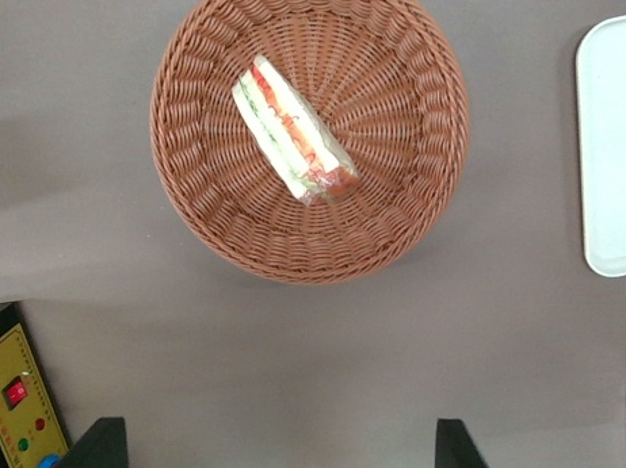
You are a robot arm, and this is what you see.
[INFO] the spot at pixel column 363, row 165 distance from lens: 537mm
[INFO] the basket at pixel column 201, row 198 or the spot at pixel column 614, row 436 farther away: the spot at pixel column 614, row 436
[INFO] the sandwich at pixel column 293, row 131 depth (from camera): 448mm
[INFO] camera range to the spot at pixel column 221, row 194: 550mm
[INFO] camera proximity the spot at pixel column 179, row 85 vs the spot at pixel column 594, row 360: the spot at pixel column 179, row 85
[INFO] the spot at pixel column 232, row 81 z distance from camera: 519mm
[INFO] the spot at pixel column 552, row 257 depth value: 574mm
